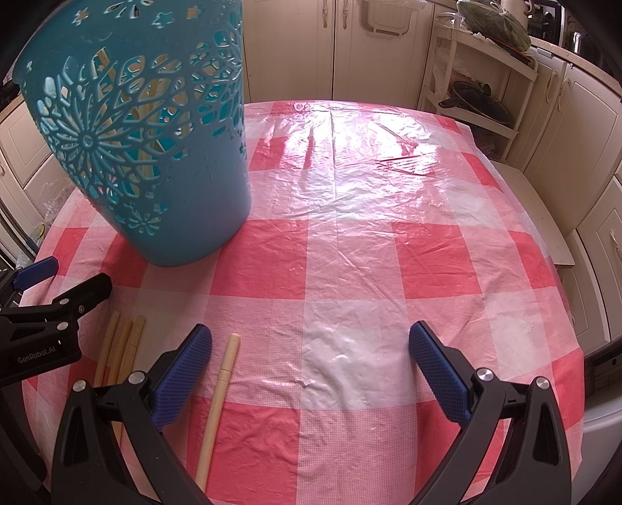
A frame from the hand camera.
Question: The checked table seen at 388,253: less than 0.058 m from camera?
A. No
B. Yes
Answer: A

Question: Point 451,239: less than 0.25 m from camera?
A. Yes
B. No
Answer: A

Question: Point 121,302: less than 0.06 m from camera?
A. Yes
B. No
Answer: B

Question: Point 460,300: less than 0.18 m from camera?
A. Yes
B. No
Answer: A

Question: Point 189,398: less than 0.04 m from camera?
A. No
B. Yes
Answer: A

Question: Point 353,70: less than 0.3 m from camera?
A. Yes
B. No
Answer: B

